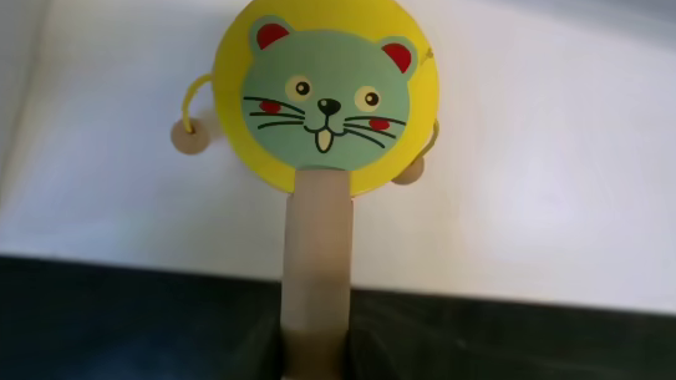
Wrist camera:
Distance from the fingertips to the cat-faced rattle located at (329, 90): 5.6 cm.
